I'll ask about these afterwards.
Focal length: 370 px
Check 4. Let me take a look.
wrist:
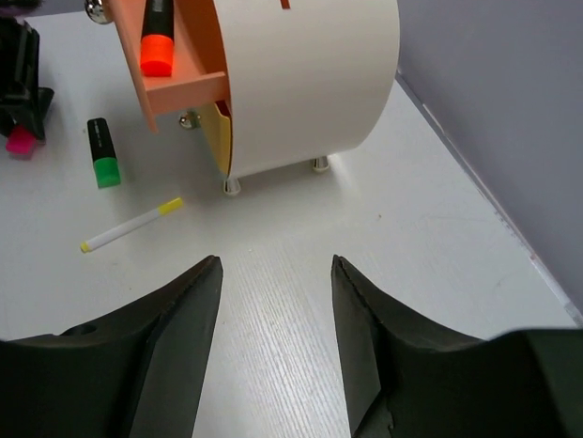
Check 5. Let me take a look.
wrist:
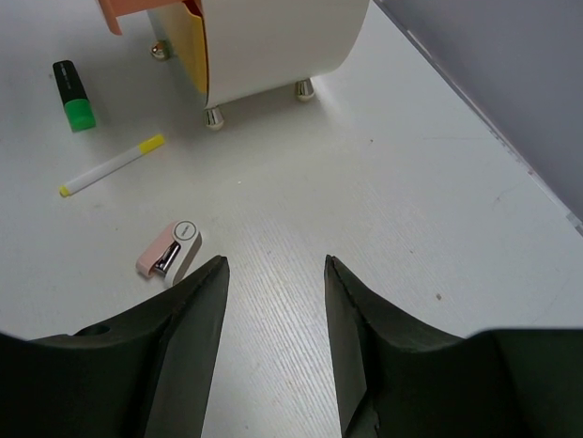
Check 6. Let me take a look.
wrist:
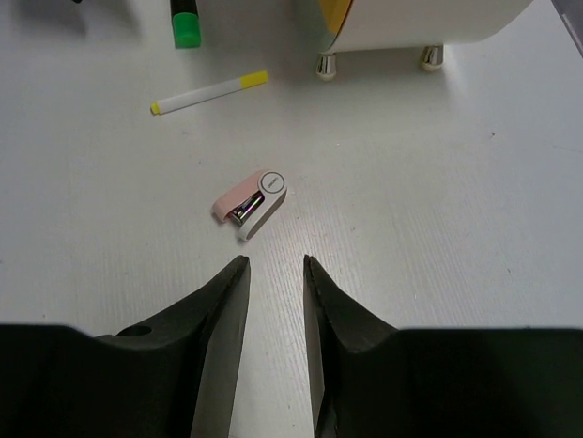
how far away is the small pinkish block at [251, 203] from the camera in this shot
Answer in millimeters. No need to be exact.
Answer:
324
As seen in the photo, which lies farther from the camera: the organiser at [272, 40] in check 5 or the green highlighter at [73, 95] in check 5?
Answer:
green highlighter
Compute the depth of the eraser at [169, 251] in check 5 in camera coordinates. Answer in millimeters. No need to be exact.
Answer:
355
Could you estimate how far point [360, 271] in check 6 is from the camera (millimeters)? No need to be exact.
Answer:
338
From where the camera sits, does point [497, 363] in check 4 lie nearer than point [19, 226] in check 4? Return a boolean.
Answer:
true
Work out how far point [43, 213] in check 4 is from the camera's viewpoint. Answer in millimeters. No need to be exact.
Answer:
426
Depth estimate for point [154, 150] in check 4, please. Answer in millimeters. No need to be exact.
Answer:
491
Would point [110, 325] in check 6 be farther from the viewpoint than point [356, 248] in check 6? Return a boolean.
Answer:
false
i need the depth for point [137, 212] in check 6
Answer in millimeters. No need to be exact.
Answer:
331
